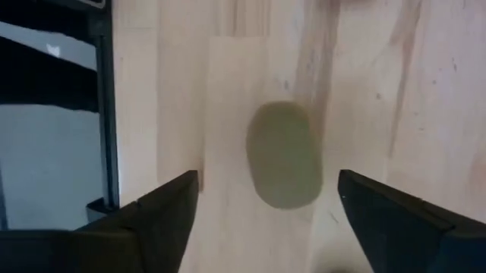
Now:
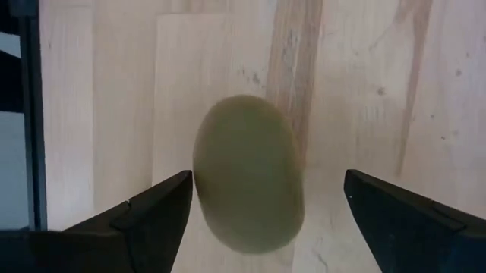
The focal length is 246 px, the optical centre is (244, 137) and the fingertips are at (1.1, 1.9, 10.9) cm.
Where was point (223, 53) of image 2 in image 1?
[261, 66]
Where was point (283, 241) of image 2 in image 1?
[307, 201]
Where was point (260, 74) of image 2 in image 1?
[289, 82]
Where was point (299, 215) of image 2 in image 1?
[321, 182]
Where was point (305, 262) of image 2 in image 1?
[322, 219]
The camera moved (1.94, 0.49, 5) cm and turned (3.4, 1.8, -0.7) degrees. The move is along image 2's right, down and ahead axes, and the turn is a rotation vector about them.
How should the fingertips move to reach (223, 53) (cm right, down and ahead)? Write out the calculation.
Match in image 1: (261, 66)
Lens distortion: small
Without the rotation = (261, 66) rotated by (-3.4, -1.8, 0.7) degrees = (254, 82)
Parallax in x = 254 - 223 = 31 px
Pixels from centre = 254 - 244 = 10 px
Depth = (focal length * move right - pixels from centre * move ahead) / parallax = (246 * 1.94 - 10 * 5) / 31 = (477.24 - 50) / 31 = 427.24 / 31 = 13.8 cm
Right of the camera = (x - centre x) * depth / focal length = (223 - 244) * 13.8 / 246 = -1.2 cm
Down from the camera = (y - centre y) * depth / focal length = (53 - 137) * 13.8 / 246 = -4.7 cm
From the fingertips = (right, down, depth) - fingertips = (-1.2, -4.7, 13.8) - (1.1, 1.9, 10.9) = (-2.3, -6.6, 2.9) cm
If I closed now, would that point be between the fingertips? no
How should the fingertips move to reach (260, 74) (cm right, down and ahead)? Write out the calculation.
Match in image 1: (289, 82)
Lens distortion: small
Without the rotation = (289, 82) rotated by (-3.4, -1.8, 0.7) degrees = (281, 98)
Parallax in y = 98 - 74 = 24 px
Pixels from centre = 98 - 137 = -39 px
Depth = (focal length * move down - pixels from centre * move ahead) / parallax = (246 * 0.49 - (-39) * 5) / 24 = (120.54 - (-195)) / 24 = 315.54 / 24 = 13.1 cm
Right of the camera = (x - centre x) * depth / focal length = (260 - 244) * 13.1 / 246 = 0.9 cm
Down from the camera = (y - centre y) * depth / focal length = (74 - 137) * 13.1 / 246 = -3.4 cm
From the fingertips = (right, down, depth) - fingertips = (0.9, -3.4, 13.1) - (1.1, 1.9, 10.9) = (-0.2, -5.3, 2.2) cm
If I closed now, would that point be between the fingertips? no
